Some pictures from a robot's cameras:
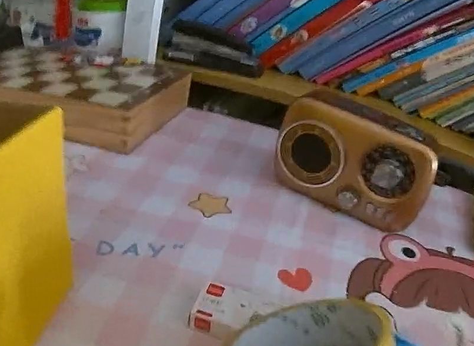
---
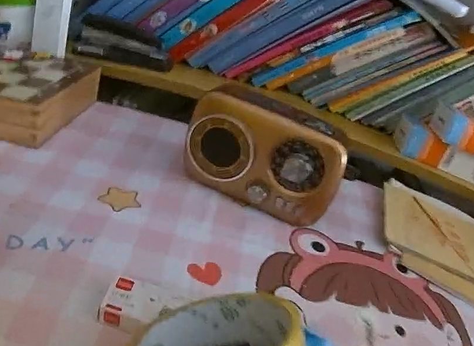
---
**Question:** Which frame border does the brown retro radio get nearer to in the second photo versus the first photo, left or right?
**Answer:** left

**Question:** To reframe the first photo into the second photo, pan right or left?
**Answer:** right

